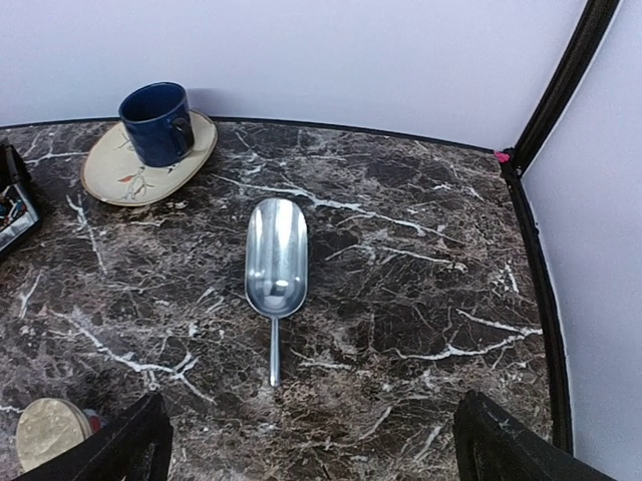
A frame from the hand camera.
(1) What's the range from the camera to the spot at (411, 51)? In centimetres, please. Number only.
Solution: 41
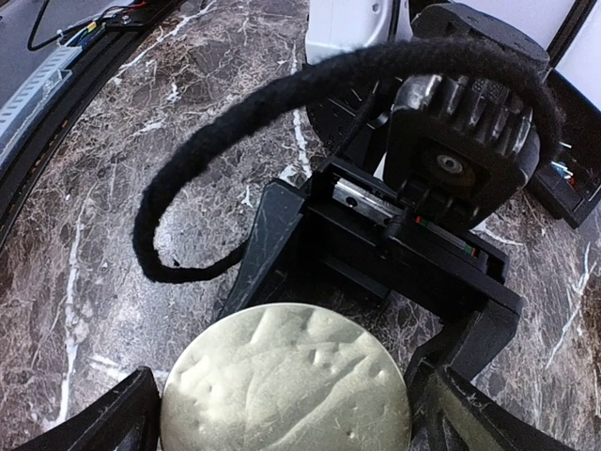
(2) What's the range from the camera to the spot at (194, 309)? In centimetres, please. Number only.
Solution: 18
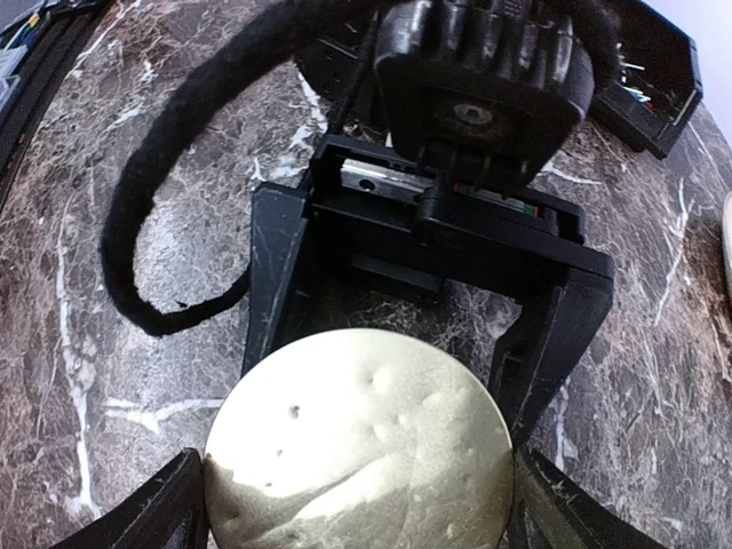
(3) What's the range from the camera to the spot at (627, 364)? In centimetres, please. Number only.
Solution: 19
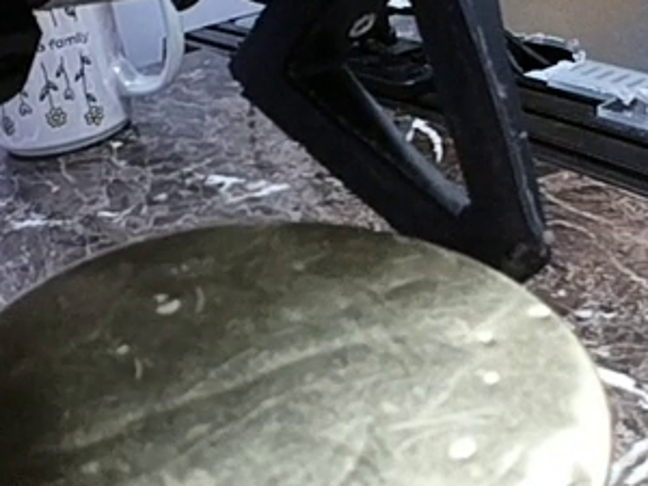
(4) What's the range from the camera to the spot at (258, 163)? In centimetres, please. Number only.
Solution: 35
